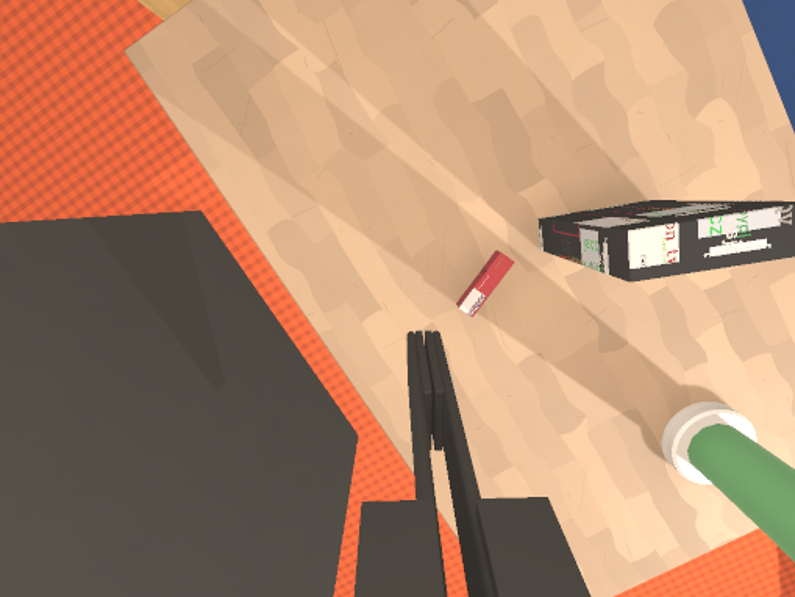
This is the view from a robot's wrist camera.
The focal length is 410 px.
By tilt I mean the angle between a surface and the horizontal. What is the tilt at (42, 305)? 90 degrees
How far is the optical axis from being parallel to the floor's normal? 14 degrees
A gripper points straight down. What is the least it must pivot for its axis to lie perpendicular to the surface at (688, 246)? 0 degrees
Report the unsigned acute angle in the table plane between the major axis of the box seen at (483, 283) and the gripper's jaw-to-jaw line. 54 degrees
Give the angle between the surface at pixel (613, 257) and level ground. 90 degrees
